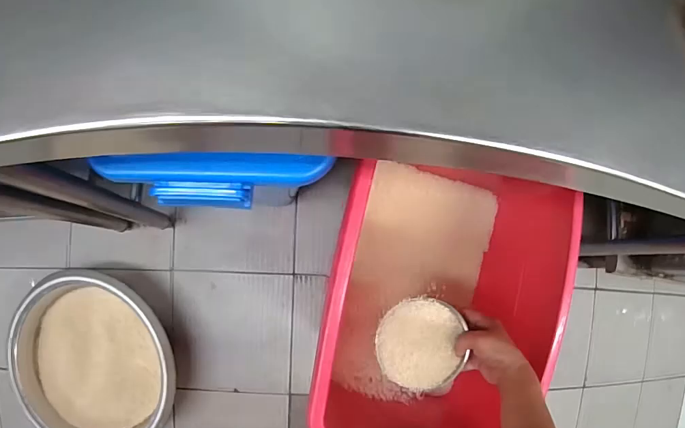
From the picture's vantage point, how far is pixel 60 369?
0.840m

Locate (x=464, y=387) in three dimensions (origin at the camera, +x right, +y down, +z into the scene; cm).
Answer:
(25.2, 33.6, 76.3)

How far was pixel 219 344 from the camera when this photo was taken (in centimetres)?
98.5

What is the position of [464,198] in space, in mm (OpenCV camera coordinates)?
(224, -33, 754)

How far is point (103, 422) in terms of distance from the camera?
34.36 inches

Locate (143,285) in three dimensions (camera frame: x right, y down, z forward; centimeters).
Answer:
(-51.0, 17.1, 97.6)

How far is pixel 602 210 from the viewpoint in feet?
3.128

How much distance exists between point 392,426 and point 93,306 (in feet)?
2.519

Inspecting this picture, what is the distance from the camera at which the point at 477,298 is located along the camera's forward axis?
2.460ft

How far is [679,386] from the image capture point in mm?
1074

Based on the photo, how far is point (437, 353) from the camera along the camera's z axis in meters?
0.513

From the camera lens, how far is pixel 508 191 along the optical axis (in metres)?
0.711

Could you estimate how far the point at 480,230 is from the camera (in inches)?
29.84
